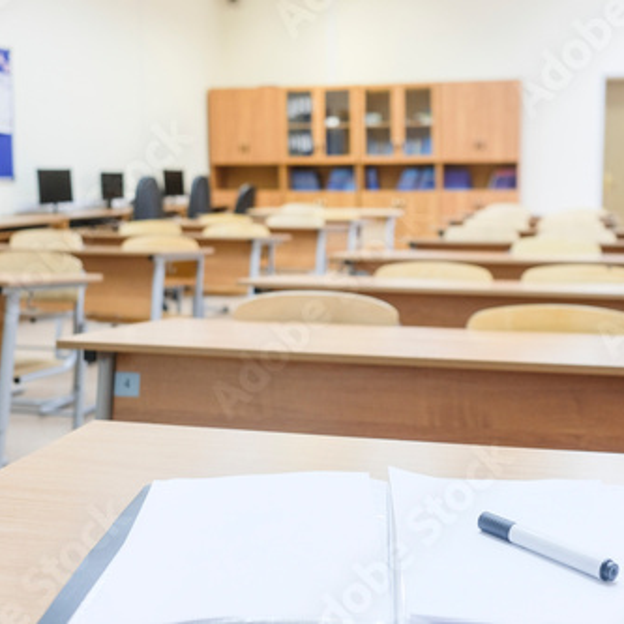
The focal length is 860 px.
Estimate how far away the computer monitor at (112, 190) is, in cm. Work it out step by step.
Endpoints: (110, 172), (110, 208)
Actual size ≈ 33.1 cm
Apparent size = 208 − 172 = 36 px
Distance from the camera = focal length × actual size / apparent size = 860 × 33.1 / 36 = 790.7 cm
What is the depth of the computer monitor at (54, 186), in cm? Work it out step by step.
Endpoints: (38, 187), (72, 187)
Actual size ≈ 28.3 cm
Apparent size = 72 − 38 = 34 px
Distance from the camera = focal length × actual size / apparent size = 860 × 28.3 / 34 = 715.8 cm
